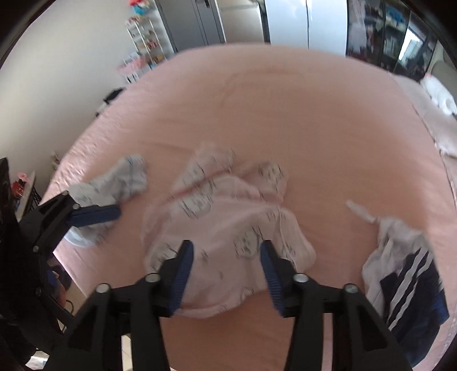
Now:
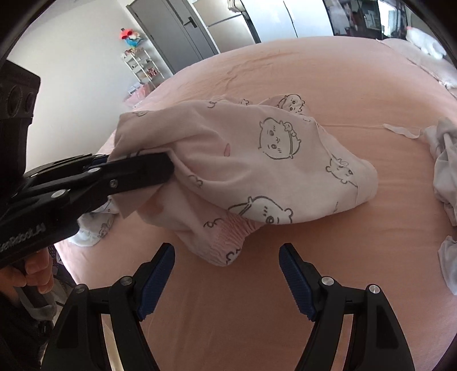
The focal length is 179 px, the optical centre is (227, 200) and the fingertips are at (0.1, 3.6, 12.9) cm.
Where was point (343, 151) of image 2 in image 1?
[296, 237]
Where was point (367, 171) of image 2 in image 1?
[307, 257]
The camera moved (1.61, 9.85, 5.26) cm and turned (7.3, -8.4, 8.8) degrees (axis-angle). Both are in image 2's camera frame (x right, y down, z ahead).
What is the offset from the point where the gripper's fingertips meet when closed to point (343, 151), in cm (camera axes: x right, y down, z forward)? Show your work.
In image 1: (296, 237)
Lens distortion: too large to triangulate
Depth: about 14.1 cm
Right of the camera: about 11.1 cm
Down from the camera: about -4.7 cm
Offset = (right, down, depth) - fingertips = (11.1, -4.7, 14.1) - (0.1, 3.6, 12.9) = (11.0, -8.3, 1.2) cm
Would closing now pinch that exact spot? no
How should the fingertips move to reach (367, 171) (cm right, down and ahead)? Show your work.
In image 1: (307, 257)
Lens distortion: too large to triangulate
Depth: about 12.0 cm
Right of the camera: about 12.3 cm
Down from the camera: about -2.5 cm
Offset = (right, down, depth) - fingertips = (12.3, -2.5, 12.0) - (0.1, 3.6, 12.9) = (12.2, -6.1, -0.9) cm
Would closing now pinch that exact spot? no
